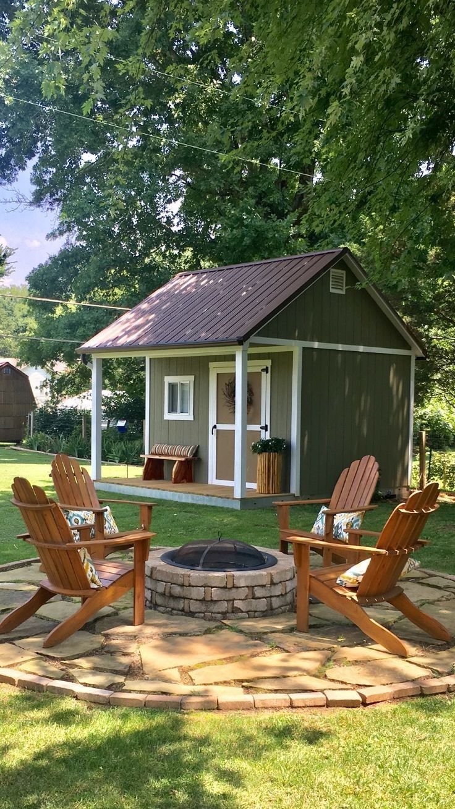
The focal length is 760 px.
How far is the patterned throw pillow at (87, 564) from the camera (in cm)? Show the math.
Endpoints: (73, 531), (96, 589)
Physical size ≈ 40.0 cm
Size in pixels = √((96 − 73)² + (589 − 531)²) = 62 px
Depth = focal length × physical size ÷ size in pixels = 760 × 40.0 ÷ 62 = 490.3 cm
